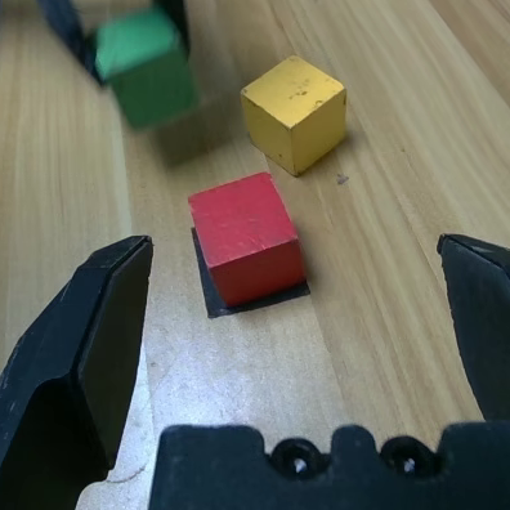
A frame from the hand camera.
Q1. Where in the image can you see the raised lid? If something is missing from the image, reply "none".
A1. none

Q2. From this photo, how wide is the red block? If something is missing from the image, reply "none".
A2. 0.040 m.

